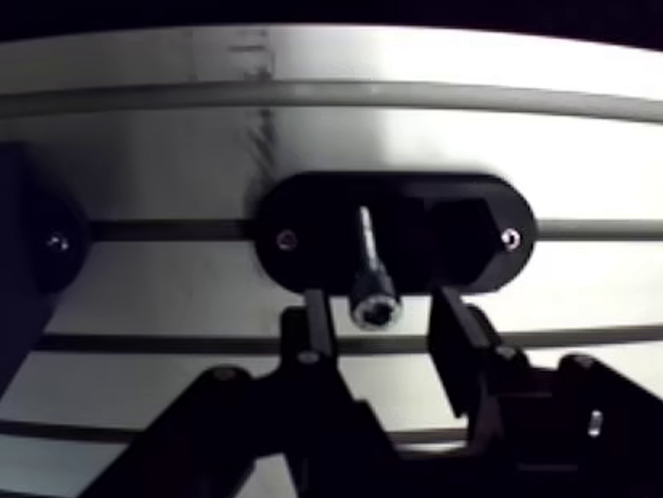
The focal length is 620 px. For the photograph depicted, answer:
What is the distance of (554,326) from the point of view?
25.0 cm

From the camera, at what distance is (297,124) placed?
21.1cm

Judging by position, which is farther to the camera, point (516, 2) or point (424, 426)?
point (424, 426)

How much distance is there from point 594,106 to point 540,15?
0.139 ft

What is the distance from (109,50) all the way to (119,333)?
0.112m

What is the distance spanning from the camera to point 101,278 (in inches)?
9.01

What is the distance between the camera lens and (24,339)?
0.662 feet

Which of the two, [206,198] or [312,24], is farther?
[206,198]

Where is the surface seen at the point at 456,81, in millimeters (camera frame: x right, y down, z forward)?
(45, -59, 208)

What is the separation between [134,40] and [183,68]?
20 mm

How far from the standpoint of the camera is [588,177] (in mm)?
225

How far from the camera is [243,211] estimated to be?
222 millimetres

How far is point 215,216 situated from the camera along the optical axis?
0.728 ft

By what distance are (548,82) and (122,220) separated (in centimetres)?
16.6

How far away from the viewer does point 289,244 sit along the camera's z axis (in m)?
0.218

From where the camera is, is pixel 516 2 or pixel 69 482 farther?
pixel 69 482

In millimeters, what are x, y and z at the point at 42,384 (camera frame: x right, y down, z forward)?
(-127, 60, 246)

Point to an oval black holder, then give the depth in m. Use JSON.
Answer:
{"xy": [472, 233], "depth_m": 0.220}
